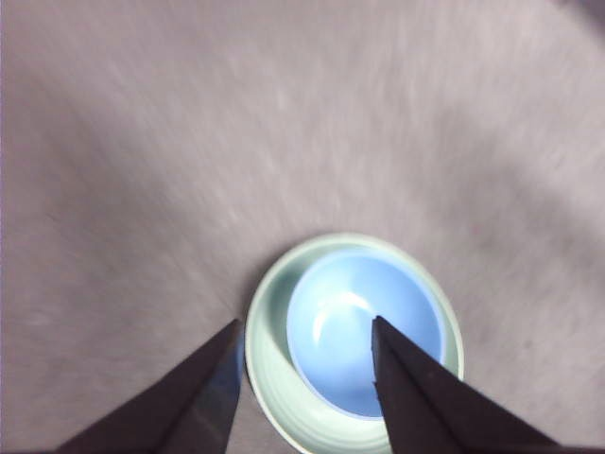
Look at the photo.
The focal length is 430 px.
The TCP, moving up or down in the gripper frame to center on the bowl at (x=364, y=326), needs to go 0.16 metres down.
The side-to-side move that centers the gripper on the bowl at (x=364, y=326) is 0.05 metres to the right.
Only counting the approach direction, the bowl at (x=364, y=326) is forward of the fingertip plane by 0.25 metres.
